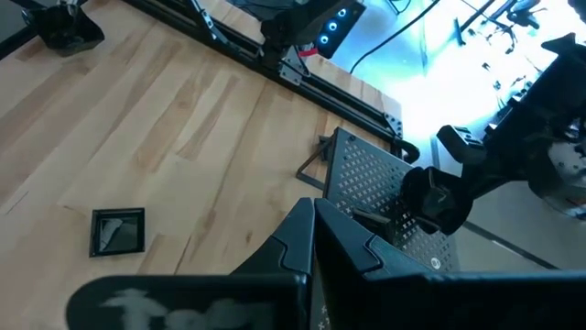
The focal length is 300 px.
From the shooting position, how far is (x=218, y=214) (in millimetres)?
473

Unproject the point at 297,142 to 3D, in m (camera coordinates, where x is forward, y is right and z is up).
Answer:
(0.623, 0.012, 0.043)

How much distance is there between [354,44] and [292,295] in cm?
304.5

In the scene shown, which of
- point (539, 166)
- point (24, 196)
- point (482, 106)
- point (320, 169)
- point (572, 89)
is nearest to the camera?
point (572, 89)

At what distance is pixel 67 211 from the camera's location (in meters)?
0.39

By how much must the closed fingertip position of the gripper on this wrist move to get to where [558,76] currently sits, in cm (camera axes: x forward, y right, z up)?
(19.6, 26.6, 10.8)

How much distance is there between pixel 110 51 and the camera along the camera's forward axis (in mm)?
536

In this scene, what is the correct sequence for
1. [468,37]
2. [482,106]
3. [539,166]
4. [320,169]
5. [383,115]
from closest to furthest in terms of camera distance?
[539,166] → [320,169] → [383,115] → [482,106] → [468,37]

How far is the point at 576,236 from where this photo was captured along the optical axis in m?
2.80

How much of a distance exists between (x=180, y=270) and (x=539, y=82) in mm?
494

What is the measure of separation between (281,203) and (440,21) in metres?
4.60

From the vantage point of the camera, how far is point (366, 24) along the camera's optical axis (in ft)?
10.30

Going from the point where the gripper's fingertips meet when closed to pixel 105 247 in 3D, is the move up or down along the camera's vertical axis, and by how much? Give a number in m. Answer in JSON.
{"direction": "down", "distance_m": 0.088}

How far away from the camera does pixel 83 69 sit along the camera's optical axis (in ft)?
1.63

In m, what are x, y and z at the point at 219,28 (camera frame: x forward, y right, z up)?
(0.680, -0.165, 0.308)

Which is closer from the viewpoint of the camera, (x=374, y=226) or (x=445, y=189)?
(x=374, y=226)

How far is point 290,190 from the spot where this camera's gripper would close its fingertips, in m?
0.45

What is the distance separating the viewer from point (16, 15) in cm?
49.0

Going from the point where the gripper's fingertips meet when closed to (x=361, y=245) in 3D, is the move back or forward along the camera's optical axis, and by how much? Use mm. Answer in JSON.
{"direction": "back", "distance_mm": 40}

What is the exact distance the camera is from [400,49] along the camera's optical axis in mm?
3159

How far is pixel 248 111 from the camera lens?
0.61 meters

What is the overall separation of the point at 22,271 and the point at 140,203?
14.4 cm

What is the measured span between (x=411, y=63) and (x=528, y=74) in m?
1.79

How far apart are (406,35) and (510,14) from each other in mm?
1701

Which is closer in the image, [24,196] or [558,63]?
[558,63]

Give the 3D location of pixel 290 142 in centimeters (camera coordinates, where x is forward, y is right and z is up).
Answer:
(61.6, -0.1, 4.3)

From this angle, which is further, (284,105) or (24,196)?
(284,105)
